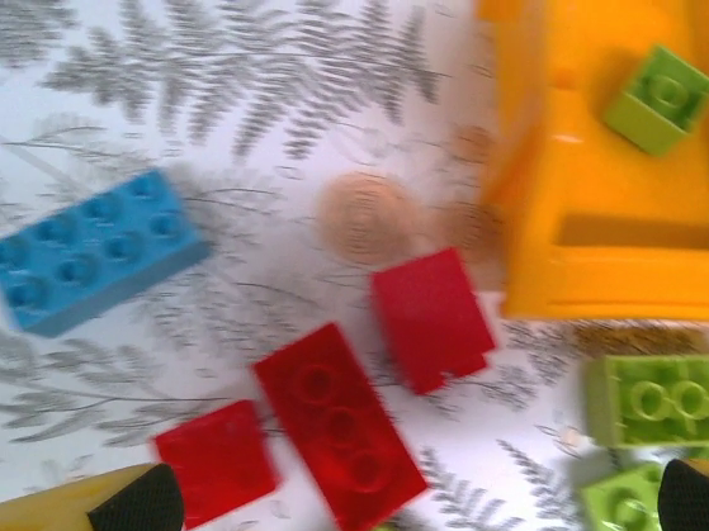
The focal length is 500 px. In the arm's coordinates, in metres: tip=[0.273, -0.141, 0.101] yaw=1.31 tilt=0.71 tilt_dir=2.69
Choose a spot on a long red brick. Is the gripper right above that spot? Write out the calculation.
Long red brick: pixel (339, 430)
Where the gripper would land: (383, 462)
Gap right in the image ≈ -0.014 m
Gap up in the image ≈ 0.011 m
Image right, in the arm's axes = (cos(yaw), sin(yaw)) = (cos(1.31), sin(1.31)) = (0.258, 0.966)
Image up, in the arm's axes = (-sin(yaw), cos(yaw)) = (-0.966, 0.258)
Move = gap right × image right + gap up × image up = -0.014 × (0.258, 0.966) + 0.011 × (-0.966, 0.258) = (-0.014, -0.011) m
New position = tip + move = (0.273, -0.141) + (-0.014, -0.011) = (0.259, -0.152) m
Length of the move = √((-0.014)² + (-0.011)²) = 0.018 m
Lined up (within 0.02 m)? 0.018 < 0.02, so yes
